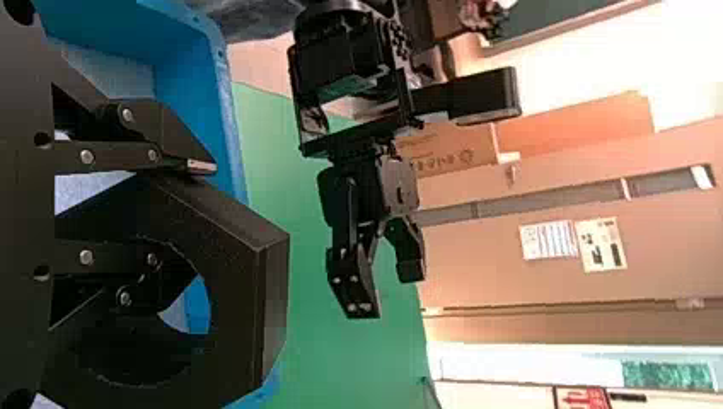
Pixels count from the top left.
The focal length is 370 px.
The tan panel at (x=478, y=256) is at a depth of 2.32 meters.
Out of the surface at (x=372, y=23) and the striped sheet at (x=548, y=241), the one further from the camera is the striped sheet at (x=548, y=241).
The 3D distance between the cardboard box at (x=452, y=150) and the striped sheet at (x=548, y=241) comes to 0.81 meters.
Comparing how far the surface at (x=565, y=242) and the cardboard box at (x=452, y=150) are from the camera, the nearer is the surface at (x=565, y=242).
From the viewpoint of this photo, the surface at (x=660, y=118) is 2.16 meters away.
